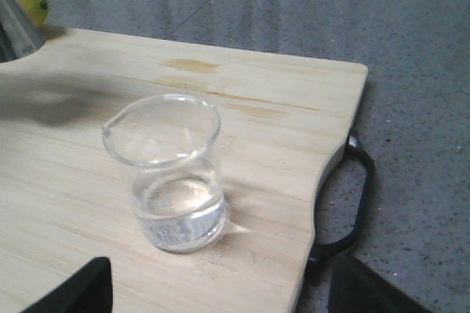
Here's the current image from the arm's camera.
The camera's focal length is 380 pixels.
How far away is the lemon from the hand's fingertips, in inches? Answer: 14.2 inches
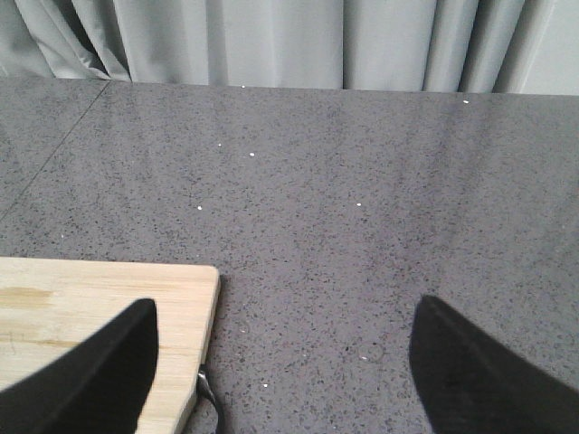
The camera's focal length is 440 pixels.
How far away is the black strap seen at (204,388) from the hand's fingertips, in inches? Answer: 7.5 inches
